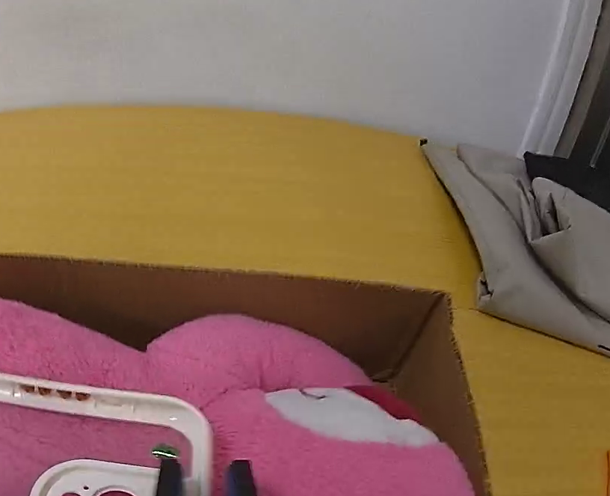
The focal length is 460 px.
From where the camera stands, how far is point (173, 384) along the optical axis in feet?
0.542

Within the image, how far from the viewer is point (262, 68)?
0.632 metres

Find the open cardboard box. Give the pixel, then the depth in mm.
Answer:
[452, 363], 223 mm

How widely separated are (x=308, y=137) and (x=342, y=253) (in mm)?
252

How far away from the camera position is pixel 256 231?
0.418 meters

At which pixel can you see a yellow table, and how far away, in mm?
(131, 182), 455 mm

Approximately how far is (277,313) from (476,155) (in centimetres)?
49.1

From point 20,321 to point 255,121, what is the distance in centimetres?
52.0

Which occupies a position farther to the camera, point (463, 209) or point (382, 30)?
point (382, 30)

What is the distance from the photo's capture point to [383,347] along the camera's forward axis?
266 millimetres

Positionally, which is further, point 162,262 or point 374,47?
point 374,47

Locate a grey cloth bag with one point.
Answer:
(565, 264)

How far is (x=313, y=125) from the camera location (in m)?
0.658

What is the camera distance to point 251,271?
230mm

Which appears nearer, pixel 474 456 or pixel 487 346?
pixel 474 456

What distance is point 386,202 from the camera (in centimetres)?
51.2

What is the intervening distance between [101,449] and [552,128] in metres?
0.827

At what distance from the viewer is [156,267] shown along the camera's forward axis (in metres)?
0.221

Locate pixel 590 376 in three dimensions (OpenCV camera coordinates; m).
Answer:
(0.280, 0.099, 0.369)

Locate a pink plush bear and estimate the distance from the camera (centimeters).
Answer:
(281,406), 16.1 centimeters

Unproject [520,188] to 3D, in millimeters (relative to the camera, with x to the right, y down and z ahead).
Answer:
(272, -87, 533)
